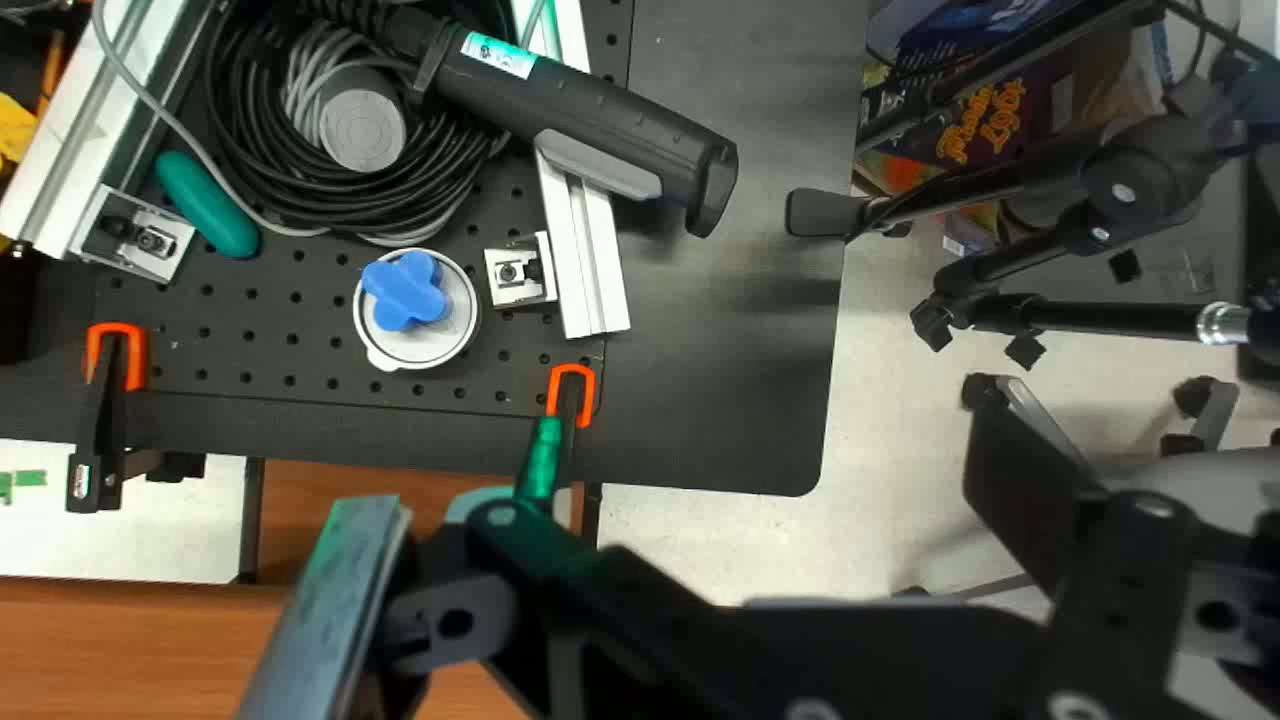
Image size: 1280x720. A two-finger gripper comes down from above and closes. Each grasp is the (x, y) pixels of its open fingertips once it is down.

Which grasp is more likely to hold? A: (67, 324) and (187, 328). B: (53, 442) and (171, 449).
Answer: B

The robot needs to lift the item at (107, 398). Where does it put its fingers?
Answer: [[71, 393], [170, 411]]

